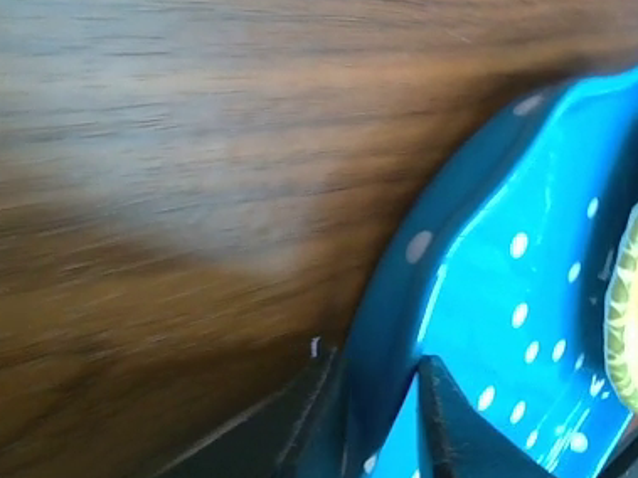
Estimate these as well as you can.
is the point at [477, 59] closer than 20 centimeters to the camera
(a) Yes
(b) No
(a) Yes
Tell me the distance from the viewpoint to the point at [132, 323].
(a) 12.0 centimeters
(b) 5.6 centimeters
(a) 12.0 centimeters
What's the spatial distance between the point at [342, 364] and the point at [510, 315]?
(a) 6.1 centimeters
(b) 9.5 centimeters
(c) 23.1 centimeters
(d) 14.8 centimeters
(a) 6.1 centimeters
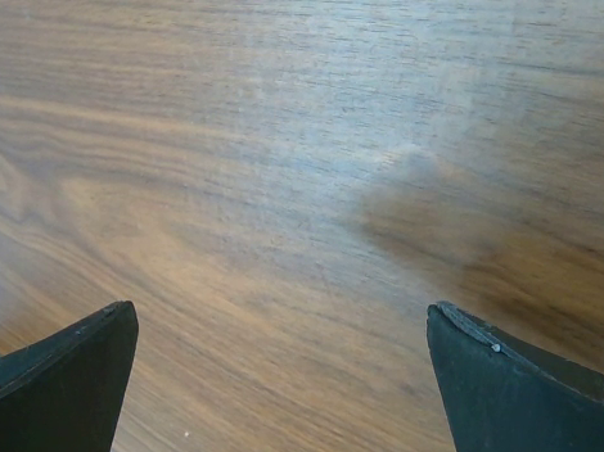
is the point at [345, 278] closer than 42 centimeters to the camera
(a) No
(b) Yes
(b) Yes
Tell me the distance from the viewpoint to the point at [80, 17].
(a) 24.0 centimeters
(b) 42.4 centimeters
(a) 24.0 centimeters
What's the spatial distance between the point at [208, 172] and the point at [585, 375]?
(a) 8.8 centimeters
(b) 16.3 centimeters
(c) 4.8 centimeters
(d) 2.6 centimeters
(b) 16.3 centimeters
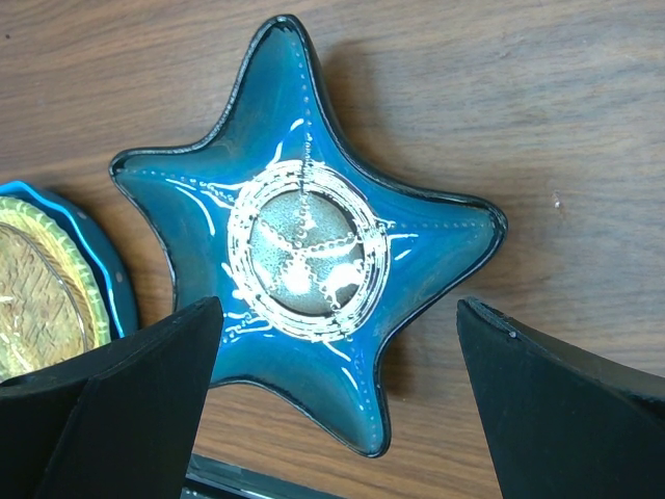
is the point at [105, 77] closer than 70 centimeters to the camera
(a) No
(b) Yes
(b) Yes
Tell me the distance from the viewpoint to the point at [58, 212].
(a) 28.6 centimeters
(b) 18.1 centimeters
(a) 28.6 centimeters
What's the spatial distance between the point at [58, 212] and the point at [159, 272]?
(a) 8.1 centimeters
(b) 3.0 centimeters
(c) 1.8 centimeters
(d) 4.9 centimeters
(a) 8.1 centimeters
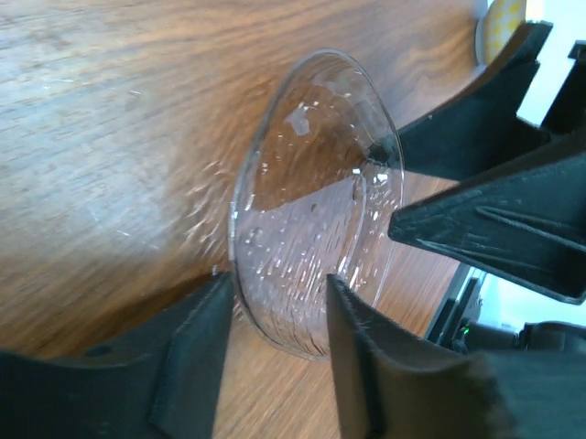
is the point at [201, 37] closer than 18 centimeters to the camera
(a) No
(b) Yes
(b) Yes
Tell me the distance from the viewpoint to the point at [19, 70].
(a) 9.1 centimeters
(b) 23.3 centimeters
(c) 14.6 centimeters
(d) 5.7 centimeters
(a) 9.1 centimeters
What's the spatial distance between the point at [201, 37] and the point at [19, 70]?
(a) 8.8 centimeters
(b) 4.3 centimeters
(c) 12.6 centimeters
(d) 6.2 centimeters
(d) 6.2 centimeters
